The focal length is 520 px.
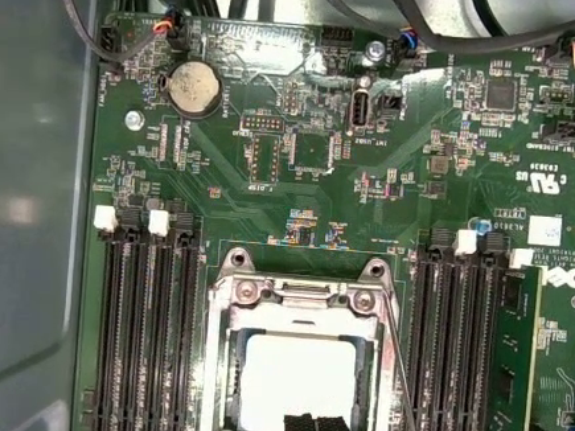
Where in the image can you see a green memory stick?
[512,373]

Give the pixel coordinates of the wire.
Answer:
(405,393)

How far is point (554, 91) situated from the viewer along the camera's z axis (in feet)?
0.70

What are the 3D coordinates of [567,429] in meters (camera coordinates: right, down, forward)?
(0.114, 0.087, 0.209)

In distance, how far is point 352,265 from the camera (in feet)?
0.69

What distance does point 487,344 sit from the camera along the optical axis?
0.21m

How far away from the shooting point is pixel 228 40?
0.21 m

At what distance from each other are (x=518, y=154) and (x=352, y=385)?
0.11 metres

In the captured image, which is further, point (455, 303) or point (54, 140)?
point (455, 303)

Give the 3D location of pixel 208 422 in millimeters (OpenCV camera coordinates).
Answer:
(-32, 83, 207)

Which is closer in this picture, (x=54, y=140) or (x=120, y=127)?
(x=54, y=140)

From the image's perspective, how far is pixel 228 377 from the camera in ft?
0.67

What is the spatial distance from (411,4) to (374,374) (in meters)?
0.14

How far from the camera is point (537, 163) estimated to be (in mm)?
211

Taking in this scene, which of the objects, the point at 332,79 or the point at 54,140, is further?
the point at 332,79

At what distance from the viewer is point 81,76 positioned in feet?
0.67

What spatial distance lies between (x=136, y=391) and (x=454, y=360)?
128 mm

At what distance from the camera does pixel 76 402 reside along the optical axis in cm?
20.8

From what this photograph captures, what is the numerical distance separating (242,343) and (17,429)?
8.3 centimetres

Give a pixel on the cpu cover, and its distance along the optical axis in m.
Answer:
(296, 295), 0.204 m
